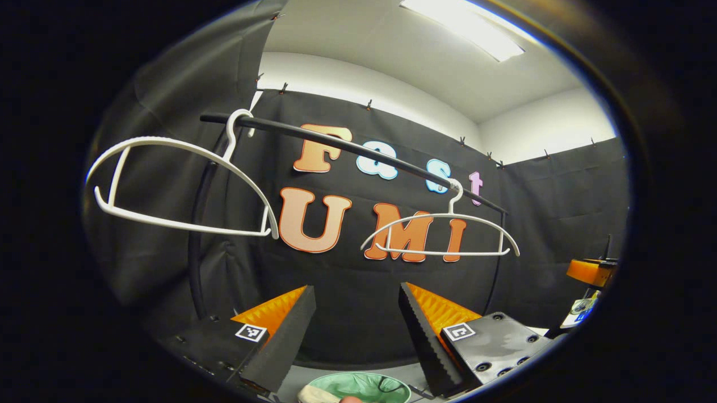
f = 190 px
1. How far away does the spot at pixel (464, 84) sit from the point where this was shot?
About 1.444 metres.
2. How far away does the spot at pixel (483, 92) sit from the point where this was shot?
About 1.421 metres.
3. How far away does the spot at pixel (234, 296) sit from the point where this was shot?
About 0.610 metres.
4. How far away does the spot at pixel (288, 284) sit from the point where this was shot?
About 0.731 metres.
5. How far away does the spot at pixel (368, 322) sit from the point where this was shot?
About 0.774 metres.
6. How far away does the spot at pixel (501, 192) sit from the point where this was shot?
About 1.220 metres.
